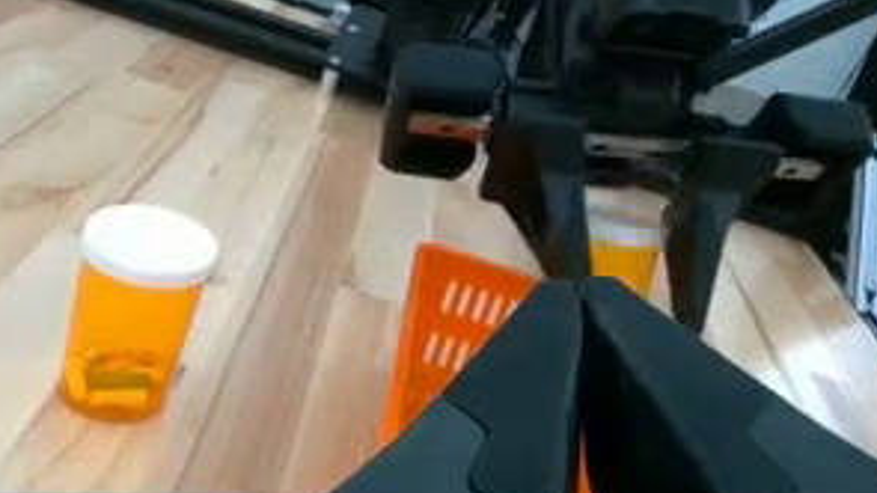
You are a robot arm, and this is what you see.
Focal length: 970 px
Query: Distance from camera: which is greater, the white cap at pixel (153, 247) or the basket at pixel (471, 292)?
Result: The basket
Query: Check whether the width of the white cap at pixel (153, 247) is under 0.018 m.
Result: No
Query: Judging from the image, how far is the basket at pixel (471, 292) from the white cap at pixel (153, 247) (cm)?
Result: 14.7 cm
